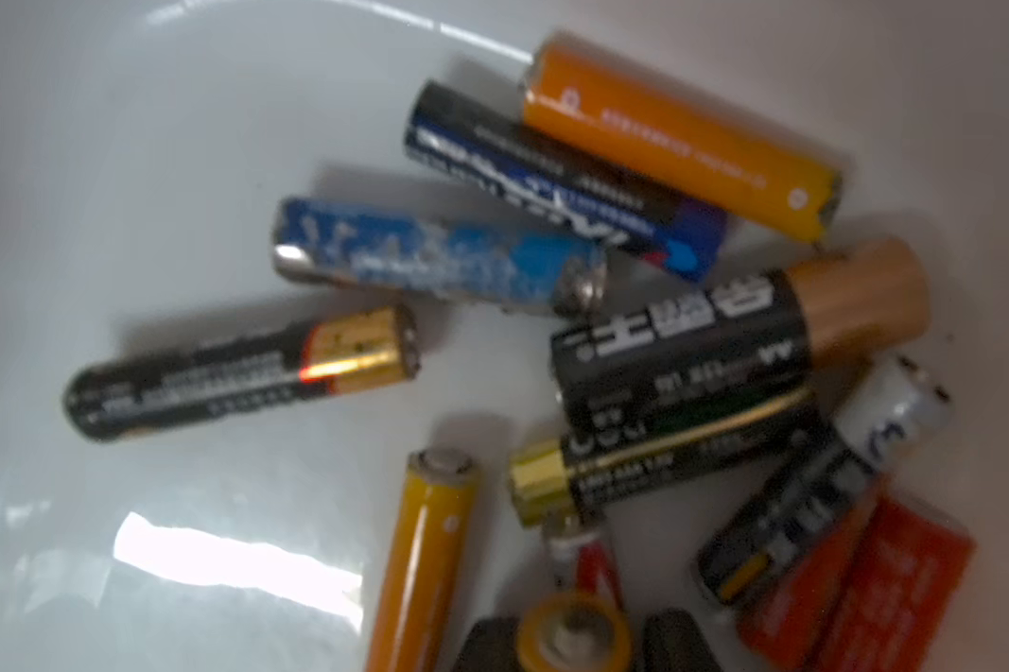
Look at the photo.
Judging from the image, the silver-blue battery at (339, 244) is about 4.4 centimetres long.
